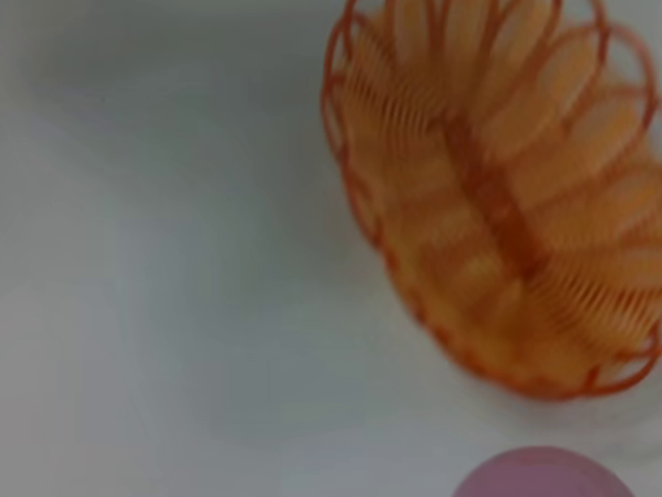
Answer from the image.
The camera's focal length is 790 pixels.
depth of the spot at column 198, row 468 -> 297mm
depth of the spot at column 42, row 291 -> 318mm
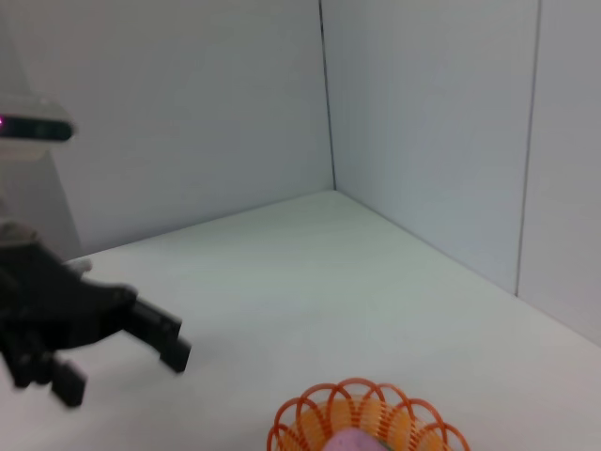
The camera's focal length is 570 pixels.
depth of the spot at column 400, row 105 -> 688mm
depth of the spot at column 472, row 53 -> 552mm
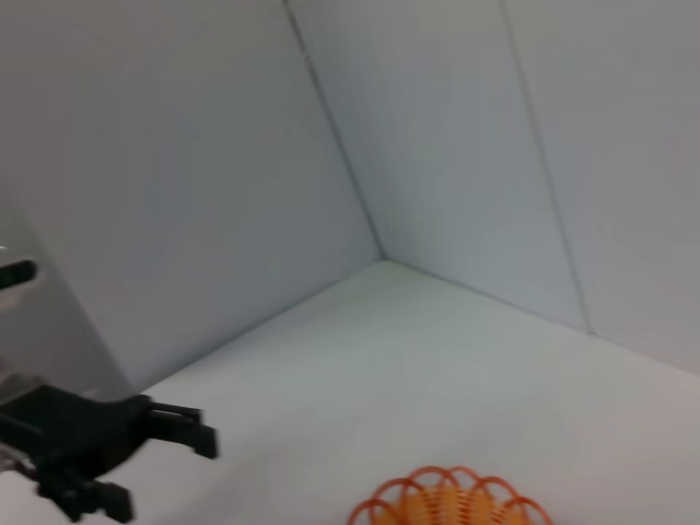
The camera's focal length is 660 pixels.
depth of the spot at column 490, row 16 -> 533mm
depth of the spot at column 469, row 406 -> 598mm
